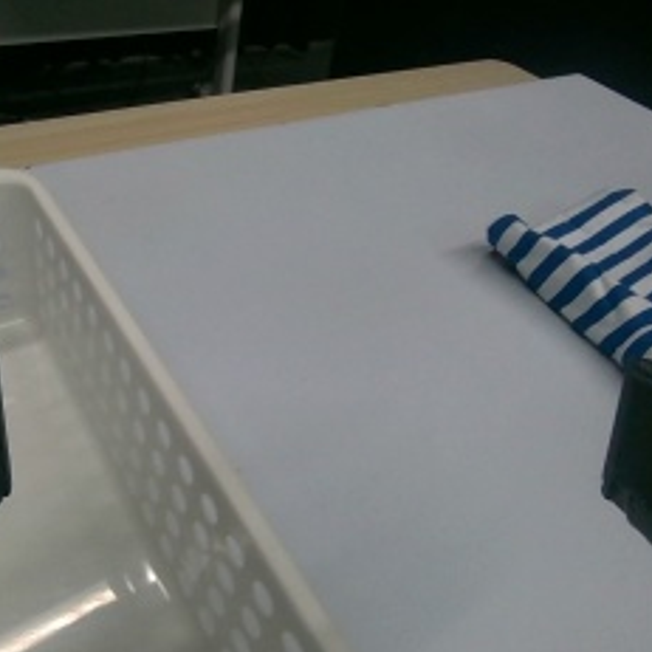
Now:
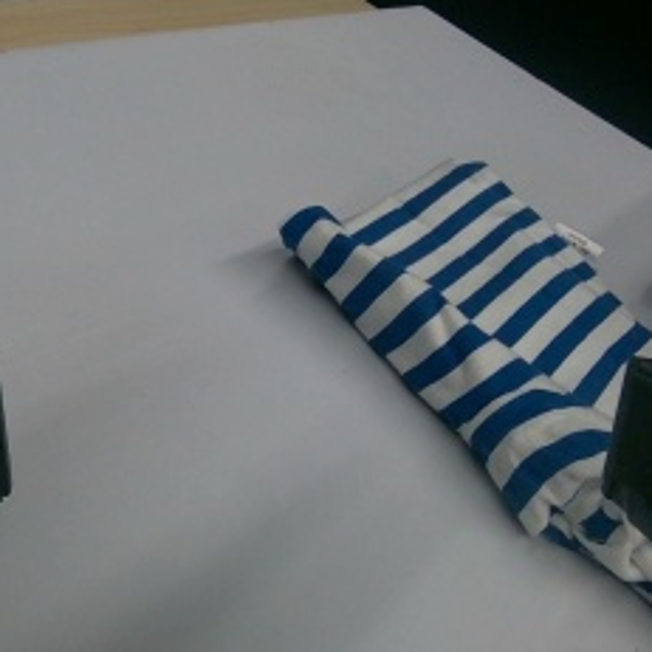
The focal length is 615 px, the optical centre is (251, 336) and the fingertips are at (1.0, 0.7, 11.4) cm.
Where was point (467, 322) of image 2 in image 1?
[618, 284]
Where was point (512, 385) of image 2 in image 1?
[650, 320]
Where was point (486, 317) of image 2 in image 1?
[636, 288]
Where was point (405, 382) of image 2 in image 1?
[573, 327]
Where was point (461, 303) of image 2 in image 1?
[615, 282]
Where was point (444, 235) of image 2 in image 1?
[602, 239]
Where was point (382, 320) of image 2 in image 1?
[557, 286]
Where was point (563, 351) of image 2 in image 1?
out of view
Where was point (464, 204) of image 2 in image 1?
[617, 218]
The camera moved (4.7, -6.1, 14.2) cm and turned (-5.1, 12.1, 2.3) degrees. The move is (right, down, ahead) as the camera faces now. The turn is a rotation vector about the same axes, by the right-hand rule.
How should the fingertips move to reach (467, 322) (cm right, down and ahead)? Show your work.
Match in image 1: (618, 284)
Lens distortion: small
Corrected for the turn = (618, 284) rotated by (5.1, -12.1, -2.3) degrees = (459, 225)
Shift in y = 225 − 322 = -97 px
Pixels from centre = 225 − 336 = -111 px
Depth = (focal length × move down − pixels from centre × move ahead) ÷ shift = (615 × (-6.1) − (-111) × 14.2) ÷ (-97) = (-3751.5 − (-1576.2)) ÷ (-97) = -2175.3 ÷ (-97) = 22.4 cm
Right of the camera = (x − centre x) × depth ÷ focal length = (467 − 251) × 22.4 ÷ 615 = 7.9 cm
Down from the camera = (y − centre y) × depth ÷ focal length = (322 − 336) × 22.4 ÷ 615 = -0.5 cm
From the fingertips = (right, down, depth) − fingertips = (7.9, -0.5, 22.4) − (1.0, 0.7, 11.4) = (6.9, -1.2, 11.0) cm
Between the fingers? no
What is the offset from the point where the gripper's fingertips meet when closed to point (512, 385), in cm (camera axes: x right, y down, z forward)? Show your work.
Match in image 1: (650, 320)
Lens distortion: small
Corrected for the turn = (650, 320) rotated by (5.1, -12.1, -2.3) degrees = (486, 257)
Shift in y = 257 − 385 = -128 px
Pixels from centre = 257 − 336 = -79 px
Depth = (focal length × move down − pixels from centre × move ahead) ÷ shift = (615 × (-6.1) − (-79) × 14.2) ÷ (-128) = (-3751.5 − (-1121.8)) ÷ (-128) = -2629.7 ÷ (-128) = 20.5 cm
Right of the camera = (x − centre x) × depth ÷ focal length = (512 − 251) × 20.5 ÷ 615 = 8.7 cm
Down from the camera = (y − centre y) × depth ÷ focal length = (385 − 336) × 20.5 ÷ 615 = 1.6 cm
From the fingertips = (right, down, depth) − fingertips = (8.7, 1.6, 20.5) − (1.0, 0.7, 11.4) = (7.7, 0.9, 9.1) cm
Between the fingers? no
